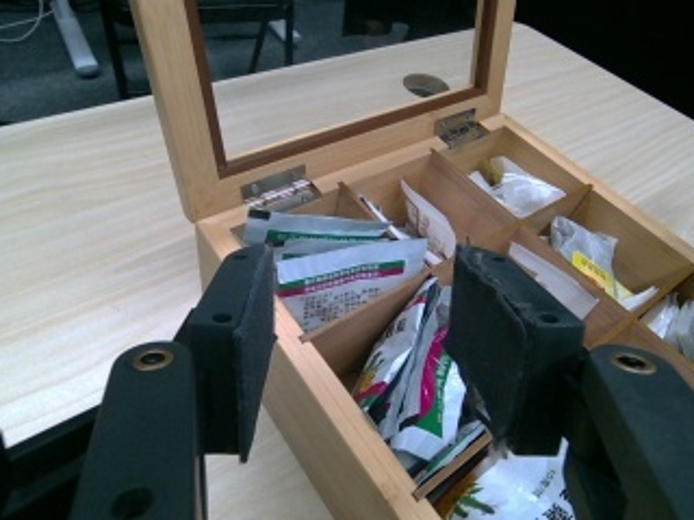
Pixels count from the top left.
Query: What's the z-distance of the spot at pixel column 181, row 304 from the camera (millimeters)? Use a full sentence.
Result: The range from the camera to the spot at pixel column 181, row 304 is 274 millimeters.
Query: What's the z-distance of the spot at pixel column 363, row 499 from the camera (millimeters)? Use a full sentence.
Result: The range from the camera to the spot at pixel column 363, row 499 is 174 millimeters.
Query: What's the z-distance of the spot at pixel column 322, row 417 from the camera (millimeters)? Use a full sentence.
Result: The range from the camera to the spot at pixel column 322, row 417 is 176 millimeters.
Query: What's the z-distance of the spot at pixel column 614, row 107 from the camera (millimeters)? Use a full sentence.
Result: The range from the camera to the spot at pixel column 614, row 107 is 520 millimeters.
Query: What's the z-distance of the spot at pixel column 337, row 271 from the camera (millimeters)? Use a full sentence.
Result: The range from the camera to the spot at pixel column 337, row 271 is 206 millimeters.
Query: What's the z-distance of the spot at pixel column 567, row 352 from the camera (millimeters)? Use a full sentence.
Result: The range from the camera to the spot at pixel column 567, row 352 is 74 millimeters.
